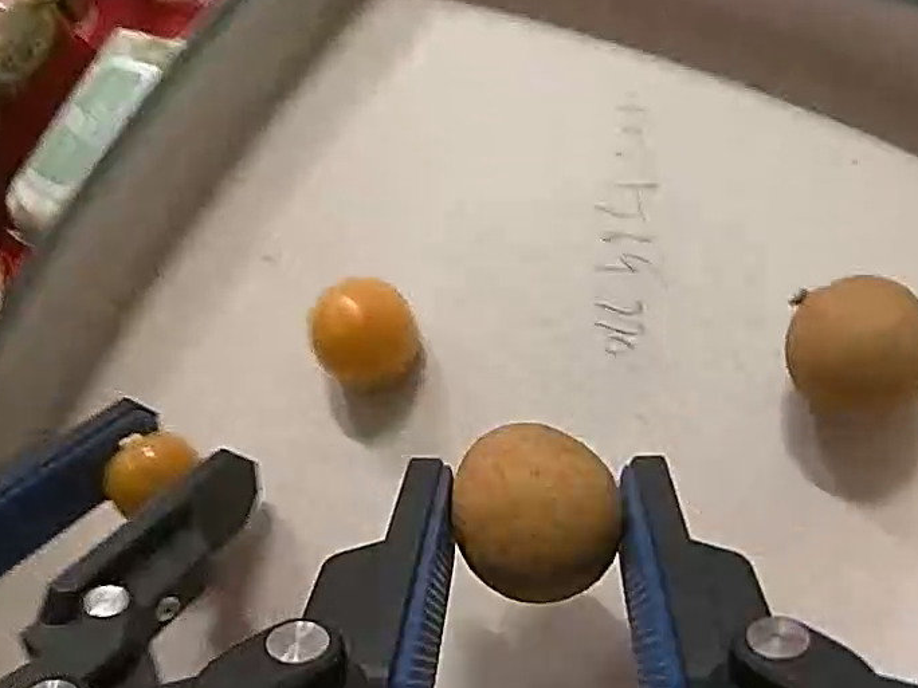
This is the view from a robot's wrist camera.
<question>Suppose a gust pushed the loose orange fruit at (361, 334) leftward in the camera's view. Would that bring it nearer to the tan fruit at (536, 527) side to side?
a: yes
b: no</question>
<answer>b</answer>
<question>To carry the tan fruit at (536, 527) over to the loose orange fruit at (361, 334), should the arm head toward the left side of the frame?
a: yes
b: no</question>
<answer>a</answer>
